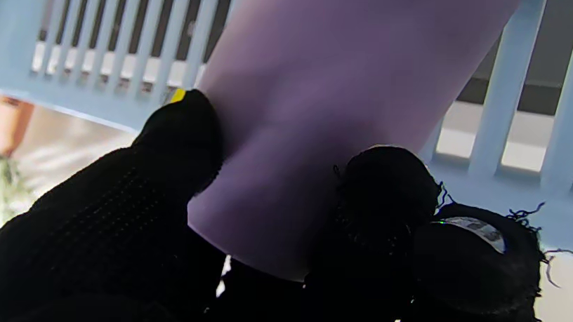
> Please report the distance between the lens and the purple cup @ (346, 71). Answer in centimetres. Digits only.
10.6
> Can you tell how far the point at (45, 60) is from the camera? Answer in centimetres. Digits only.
26.1
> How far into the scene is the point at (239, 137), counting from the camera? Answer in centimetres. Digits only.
10.9
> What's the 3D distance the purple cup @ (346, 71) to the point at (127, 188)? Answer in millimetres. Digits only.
64
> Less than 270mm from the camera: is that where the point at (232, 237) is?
yes
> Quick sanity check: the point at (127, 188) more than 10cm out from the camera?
no
